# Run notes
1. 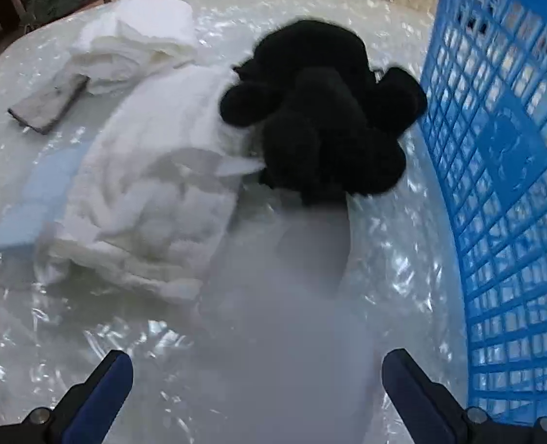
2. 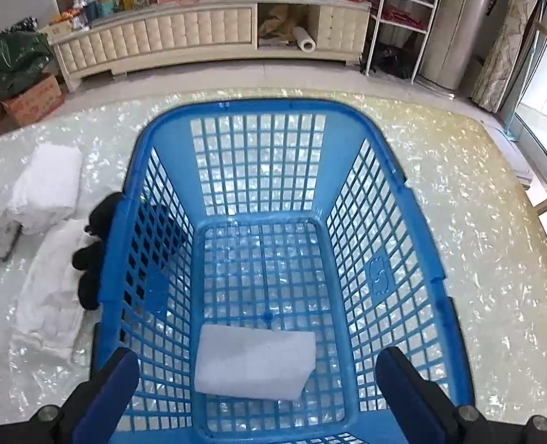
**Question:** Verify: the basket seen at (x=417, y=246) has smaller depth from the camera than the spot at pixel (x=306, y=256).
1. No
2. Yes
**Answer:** 2

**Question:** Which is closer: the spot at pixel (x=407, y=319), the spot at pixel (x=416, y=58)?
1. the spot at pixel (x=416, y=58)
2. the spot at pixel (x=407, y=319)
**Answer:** 2

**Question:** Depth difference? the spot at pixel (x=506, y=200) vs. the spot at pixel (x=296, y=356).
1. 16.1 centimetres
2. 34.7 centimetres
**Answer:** 1

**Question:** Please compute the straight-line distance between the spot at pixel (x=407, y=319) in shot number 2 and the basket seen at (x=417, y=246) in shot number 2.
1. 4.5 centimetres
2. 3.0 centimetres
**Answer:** 1

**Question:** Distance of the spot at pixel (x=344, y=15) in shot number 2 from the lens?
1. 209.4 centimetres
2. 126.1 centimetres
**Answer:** 2

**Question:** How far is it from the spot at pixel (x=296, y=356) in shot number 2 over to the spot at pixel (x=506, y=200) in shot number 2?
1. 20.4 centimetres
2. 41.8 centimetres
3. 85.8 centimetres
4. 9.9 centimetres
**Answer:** 2

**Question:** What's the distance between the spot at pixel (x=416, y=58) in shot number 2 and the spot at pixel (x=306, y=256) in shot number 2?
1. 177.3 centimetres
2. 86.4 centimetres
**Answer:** 1

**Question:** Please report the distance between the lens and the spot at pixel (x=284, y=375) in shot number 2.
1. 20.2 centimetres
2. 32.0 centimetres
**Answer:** 1

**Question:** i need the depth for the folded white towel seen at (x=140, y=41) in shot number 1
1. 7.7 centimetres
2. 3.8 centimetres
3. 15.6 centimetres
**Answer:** 3

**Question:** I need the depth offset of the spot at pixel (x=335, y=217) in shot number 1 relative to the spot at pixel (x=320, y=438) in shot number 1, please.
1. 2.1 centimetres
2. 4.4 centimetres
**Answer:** 2

